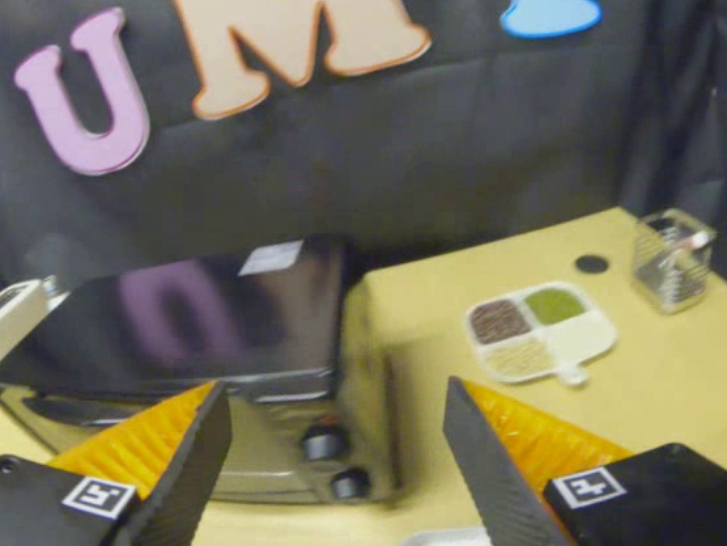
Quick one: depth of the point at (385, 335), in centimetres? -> 52.5 cm.
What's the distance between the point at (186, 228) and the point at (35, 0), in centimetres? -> Straight line: 59.5 cm.
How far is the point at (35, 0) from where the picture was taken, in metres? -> Around 0.440 m.
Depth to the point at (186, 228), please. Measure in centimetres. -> Close to 68.8 cm.
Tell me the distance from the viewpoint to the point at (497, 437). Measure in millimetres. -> I'd say 102 mm.
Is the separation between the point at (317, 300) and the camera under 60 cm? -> Yes
